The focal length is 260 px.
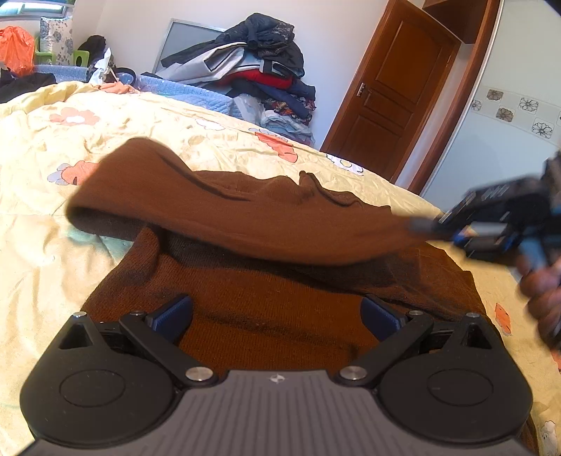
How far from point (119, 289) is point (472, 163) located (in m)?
1.456

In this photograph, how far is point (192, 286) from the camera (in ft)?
0.484

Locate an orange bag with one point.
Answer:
(16,49)

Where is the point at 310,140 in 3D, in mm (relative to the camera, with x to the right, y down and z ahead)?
(275, -762, 2029)

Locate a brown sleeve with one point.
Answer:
(217, 214)

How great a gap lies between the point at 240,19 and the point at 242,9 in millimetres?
105

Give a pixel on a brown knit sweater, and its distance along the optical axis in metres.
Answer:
(267, 309), 0.155 metres

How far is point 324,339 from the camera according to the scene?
0.154 metres

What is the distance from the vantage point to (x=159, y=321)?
92mm

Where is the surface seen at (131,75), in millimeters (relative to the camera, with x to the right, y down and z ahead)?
(-528, -574, 715)

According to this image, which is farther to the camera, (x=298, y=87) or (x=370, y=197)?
(x=298, y=87)

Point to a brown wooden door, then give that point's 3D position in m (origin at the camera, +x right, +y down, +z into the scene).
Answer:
(396, 95), at (1.137, -1.316, 2.052)

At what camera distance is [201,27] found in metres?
1.693

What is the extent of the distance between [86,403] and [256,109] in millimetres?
1949

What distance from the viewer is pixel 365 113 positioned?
2.161 meters

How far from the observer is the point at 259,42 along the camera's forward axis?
1.469 meters

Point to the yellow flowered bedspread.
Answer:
(42, 147)

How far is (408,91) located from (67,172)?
2.691m

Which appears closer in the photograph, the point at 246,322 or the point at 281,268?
the point at 246,322

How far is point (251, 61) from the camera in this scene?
153.1cm

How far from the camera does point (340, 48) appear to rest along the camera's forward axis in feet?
6.032

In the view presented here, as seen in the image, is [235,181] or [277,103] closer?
[235,181]
